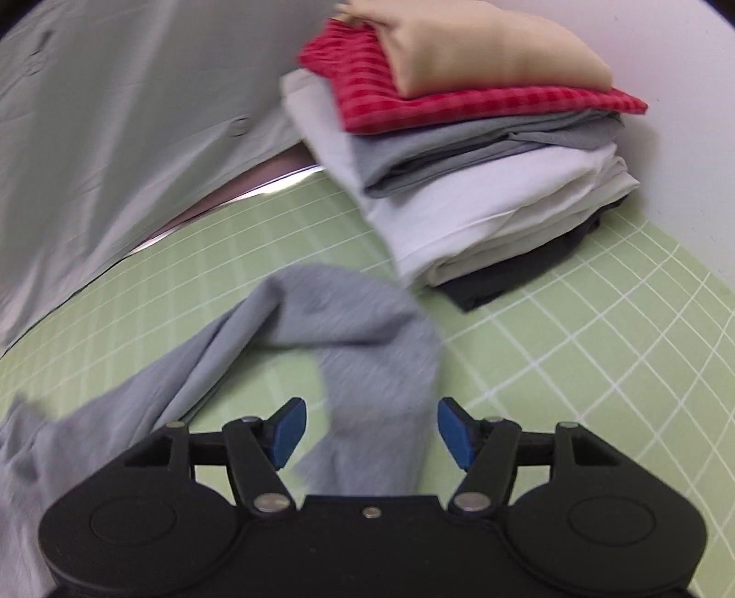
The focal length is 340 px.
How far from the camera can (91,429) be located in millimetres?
178

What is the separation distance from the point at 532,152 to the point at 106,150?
0.440 metres

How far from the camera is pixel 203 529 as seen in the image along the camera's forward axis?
44 mm

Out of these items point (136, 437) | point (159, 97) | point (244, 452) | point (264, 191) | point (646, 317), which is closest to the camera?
point (244, 452)

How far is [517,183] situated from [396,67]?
0.112 metres

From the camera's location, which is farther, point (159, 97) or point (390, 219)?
point (159, 97)

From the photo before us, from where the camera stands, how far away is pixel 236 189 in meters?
0.392

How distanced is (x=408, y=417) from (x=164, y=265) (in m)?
0.319

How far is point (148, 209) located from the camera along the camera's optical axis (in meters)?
0.348

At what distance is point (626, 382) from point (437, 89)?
8.87 inches

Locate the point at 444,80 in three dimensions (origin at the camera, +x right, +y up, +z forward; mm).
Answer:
(42, 148, 172)

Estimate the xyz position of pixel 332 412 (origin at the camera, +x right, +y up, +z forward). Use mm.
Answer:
(-25, -54, 193)

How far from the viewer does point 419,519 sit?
0.052 metres

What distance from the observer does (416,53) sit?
15.8 cm

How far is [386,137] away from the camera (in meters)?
0.191

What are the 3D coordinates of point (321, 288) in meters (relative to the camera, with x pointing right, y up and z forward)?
(-0.037, 0.021, 0.228)

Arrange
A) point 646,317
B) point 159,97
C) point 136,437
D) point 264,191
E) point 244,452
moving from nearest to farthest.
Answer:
point 244,452, point 136,437, point 646,317, point 159,97, point 264,191

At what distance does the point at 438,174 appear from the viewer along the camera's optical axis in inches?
7.86

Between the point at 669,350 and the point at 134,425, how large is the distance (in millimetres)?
384

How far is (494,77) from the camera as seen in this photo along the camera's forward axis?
17.1cm

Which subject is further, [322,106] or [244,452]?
[322,106]

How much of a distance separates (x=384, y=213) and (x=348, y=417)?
137 millimetres

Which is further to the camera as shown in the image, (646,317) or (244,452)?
(646,317)
